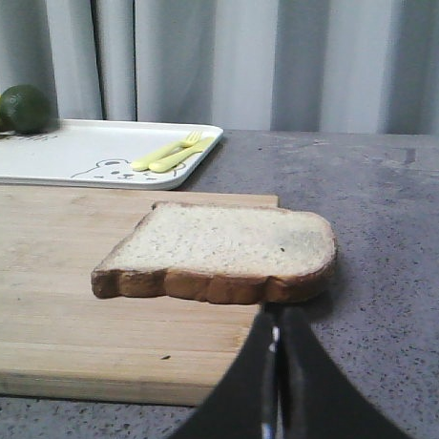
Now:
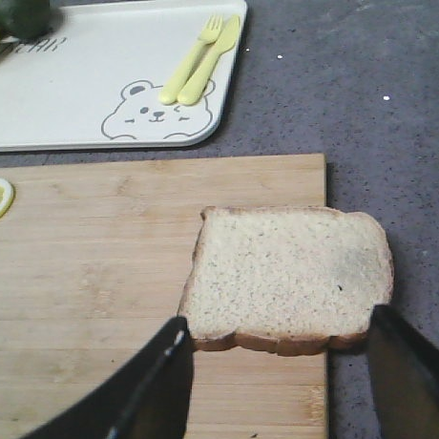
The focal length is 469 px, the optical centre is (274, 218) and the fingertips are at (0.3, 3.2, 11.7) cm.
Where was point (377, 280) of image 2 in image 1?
[320, 248]
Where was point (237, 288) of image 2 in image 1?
[176, 245]
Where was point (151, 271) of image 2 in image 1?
[87, 246]
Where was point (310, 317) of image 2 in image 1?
[249, 264]
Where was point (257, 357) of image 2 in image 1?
[184, 304]
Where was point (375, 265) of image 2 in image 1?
[319, 240]
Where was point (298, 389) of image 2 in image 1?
[226, 327]
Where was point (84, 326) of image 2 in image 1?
out of view
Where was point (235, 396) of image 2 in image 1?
[152, 329]
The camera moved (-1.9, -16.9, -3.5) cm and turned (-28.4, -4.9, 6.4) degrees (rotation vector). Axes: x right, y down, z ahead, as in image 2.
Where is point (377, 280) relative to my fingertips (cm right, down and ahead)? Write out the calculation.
Same point in image 1: (320, 248)
Lens distortion: small
Corrected for the turn = (320, 248) rotated by (28.4, 4.9, -6.4) degrees = (358, -8)
Parallax in y = -8 - 280 = -288 px
Pixels from centre = -8 - 218 = -226 px
Depth = (focal length * move down - pixels from centre * move ahead) / parallax = (469 * (-16.9) - (-226) * (-3.5)) / (-288) = (-7926.1 - 791) / (-288) = -8717.1 / (-288) = 30.3 cm
Right of the camera = (x - centre x) * depth / focal length = (377 - 274) * 30.3 / 469 = 6.7 cm
Down from the camera = (y - centre y) * depth / focal length = (280 - 218) * 30.3 / 469 = 4.0 cm
From the fingertips = (right, down, depth) - fingertips = (6.7, 4.0, 30.3) - (0.3, 3.2, 11.7) = (6.4, 0.8, 18.6) cm
Would closing now pinch that exact spot? no
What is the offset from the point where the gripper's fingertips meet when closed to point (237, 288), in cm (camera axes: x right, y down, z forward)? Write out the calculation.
Same point in image 1: (176, 245)
Lens distortion: small
Corrected for the turn = (176, 245) rotated by (28.4, 4.9, -6.4) degrees = (201, 10)
Parallax in y = 10 - 288 = -278 px
Pixels from centre = 10 - 218 = -208 px
Depth = (focal length * move down - pixels from centre * move ahead) / parallax = (469 * (-16.9) - (-208) * (-3.5)) / (-278) = (-7926.1 - 728) / (-278) = -8654.1 / (-278) = 31.1 cm
Right of the camera = (x - centre x) * depth / focal length = (237 - 274) * 31.1 / 469 = -2.5 cm
Down from the camera = (y - centre y) * depth / focal length = (288 - 218) * 31.1 / 469 = 4.6 cm
From the fingertips = (right, down, depth) - fingertips = (-2.5, 4.6, 31.1) - (0.3, 3.2, 11.7) = (-2.8, 1.4, 19.4) cm
Would closing now pinch that exact spot? no
